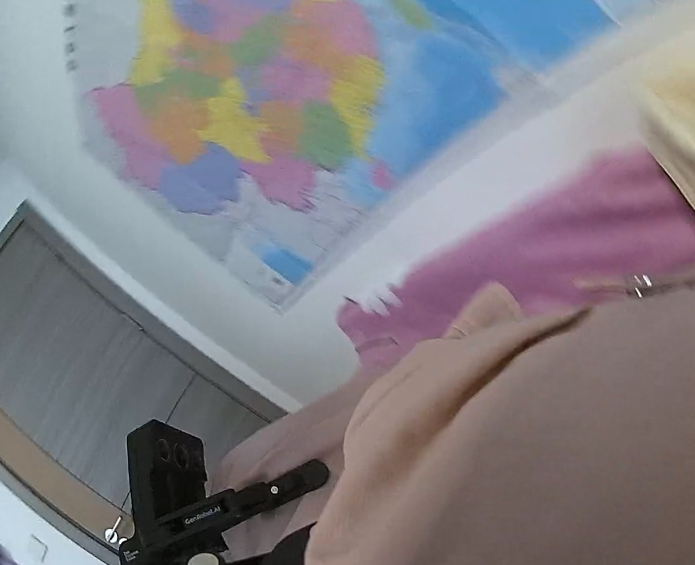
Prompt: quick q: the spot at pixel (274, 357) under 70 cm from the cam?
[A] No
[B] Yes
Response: A

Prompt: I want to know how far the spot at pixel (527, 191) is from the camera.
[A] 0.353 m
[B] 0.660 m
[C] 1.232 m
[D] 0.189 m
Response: A

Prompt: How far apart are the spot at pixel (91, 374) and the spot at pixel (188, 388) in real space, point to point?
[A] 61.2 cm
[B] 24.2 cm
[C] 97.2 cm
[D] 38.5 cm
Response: D

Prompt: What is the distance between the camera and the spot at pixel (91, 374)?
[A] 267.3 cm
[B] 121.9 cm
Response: B

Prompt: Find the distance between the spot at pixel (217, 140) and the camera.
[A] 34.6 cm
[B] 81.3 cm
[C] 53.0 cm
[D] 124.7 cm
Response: C

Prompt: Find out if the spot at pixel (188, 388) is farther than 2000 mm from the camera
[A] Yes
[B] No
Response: B

